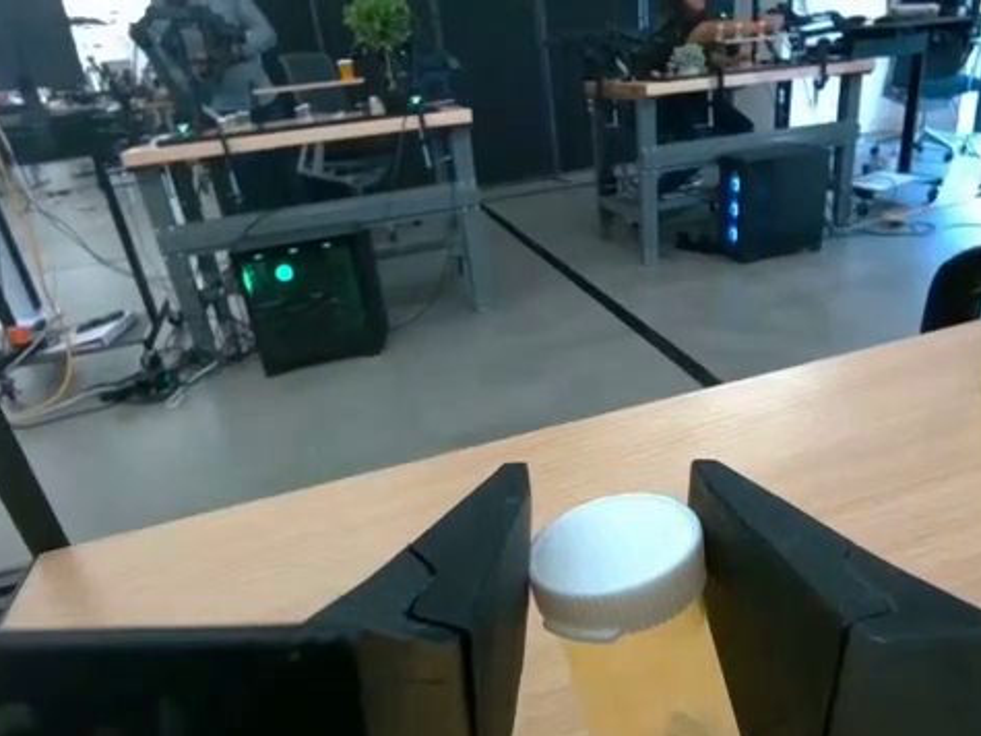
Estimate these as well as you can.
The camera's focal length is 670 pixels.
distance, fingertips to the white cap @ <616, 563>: 1.8 centimeters
